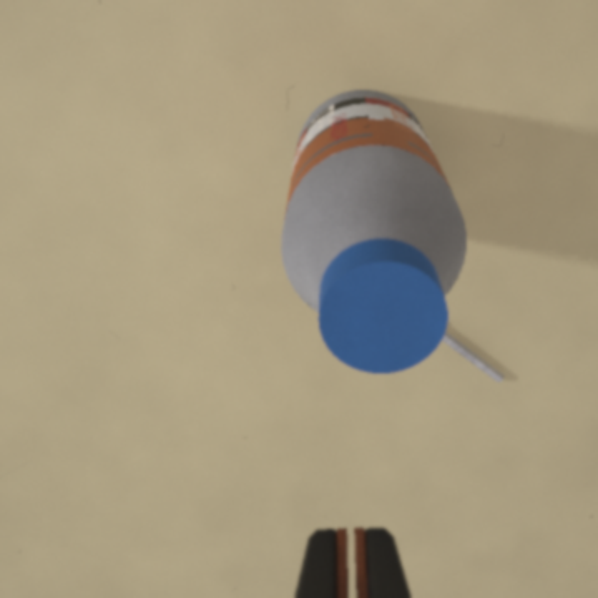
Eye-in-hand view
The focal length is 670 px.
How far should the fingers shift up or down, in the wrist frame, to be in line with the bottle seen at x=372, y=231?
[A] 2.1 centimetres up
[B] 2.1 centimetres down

A

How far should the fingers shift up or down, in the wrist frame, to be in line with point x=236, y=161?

0.7 centimetres up

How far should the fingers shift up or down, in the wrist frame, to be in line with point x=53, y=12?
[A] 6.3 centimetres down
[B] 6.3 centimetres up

B

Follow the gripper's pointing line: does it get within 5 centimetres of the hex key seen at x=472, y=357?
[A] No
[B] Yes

A

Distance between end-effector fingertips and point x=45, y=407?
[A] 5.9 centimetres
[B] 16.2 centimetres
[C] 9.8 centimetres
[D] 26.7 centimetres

D

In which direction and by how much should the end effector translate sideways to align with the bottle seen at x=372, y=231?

0.7 centimetres right

